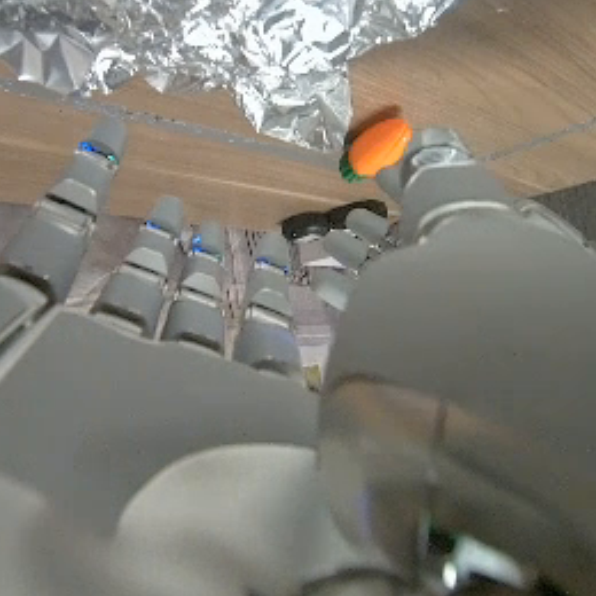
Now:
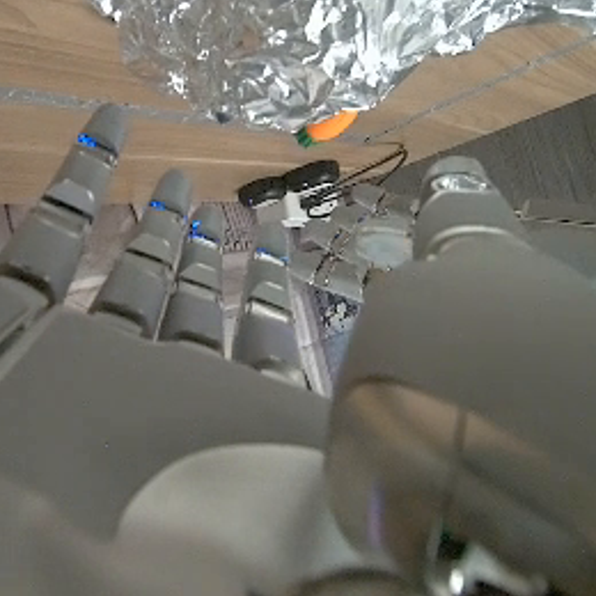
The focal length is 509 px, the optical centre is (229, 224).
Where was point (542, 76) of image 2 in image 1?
out of view
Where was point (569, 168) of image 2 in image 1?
out of view
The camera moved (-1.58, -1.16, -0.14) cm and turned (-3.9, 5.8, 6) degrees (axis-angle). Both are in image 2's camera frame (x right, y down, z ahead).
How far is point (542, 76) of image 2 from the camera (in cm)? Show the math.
Match in image 1: out of view, so can't triangulate
Depth ≈ 57.1 cm
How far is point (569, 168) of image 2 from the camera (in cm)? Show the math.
Match in image 1: out of view, so can't triangulate
Depth ≈ 182.3 cm
